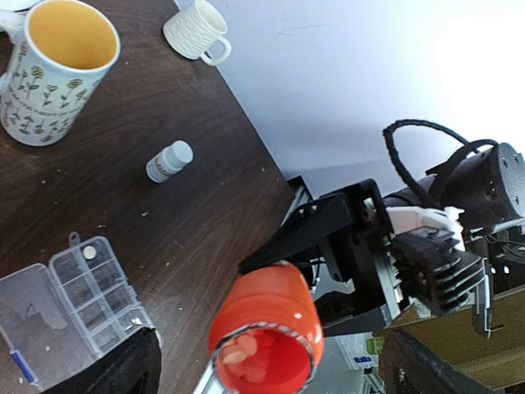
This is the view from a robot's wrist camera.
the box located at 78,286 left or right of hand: left
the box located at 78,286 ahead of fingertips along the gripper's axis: 9.0 cm
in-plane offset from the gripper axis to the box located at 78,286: 17.7 cm left; 6.5 cm down
